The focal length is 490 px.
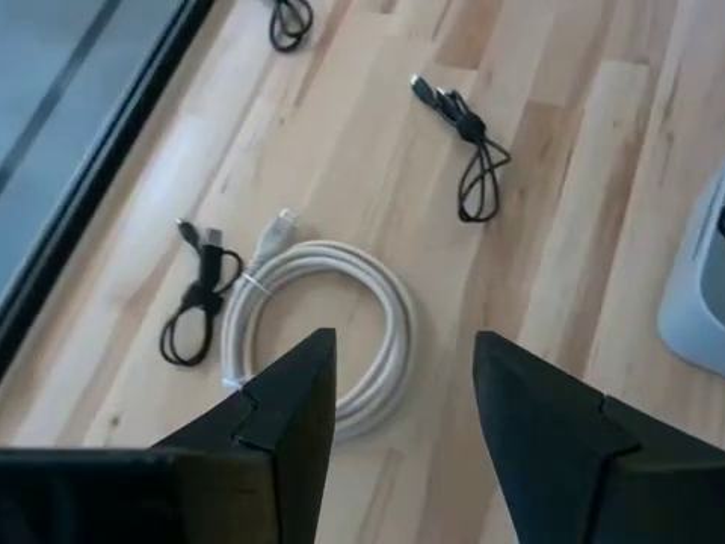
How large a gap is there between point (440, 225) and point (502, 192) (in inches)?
2.03

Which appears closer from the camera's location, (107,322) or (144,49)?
(107,322)

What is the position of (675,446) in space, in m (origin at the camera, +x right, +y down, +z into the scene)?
(0.038, 0.021, 0.059)

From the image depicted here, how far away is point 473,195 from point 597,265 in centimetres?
9.8

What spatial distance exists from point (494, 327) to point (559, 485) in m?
0.267

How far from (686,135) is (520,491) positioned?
363mm

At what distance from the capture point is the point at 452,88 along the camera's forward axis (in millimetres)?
399

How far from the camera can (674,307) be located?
0.276m

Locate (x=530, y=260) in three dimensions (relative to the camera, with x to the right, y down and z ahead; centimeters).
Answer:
(11.7, -0.8, 33.9)

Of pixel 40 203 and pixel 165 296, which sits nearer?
pixel 165 296

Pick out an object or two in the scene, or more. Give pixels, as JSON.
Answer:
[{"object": "small black cable", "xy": [197, 295]}]

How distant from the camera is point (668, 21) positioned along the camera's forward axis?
38.3cm

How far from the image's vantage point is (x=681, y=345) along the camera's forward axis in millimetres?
281

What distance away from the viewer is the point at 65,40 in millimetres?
1917

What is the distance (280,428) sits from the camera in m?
0.064

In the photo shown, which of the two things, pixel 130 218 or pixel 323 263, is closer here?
pixel 323 263

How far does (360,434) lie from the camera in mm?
321

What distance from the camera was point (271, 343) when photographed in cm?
35.3
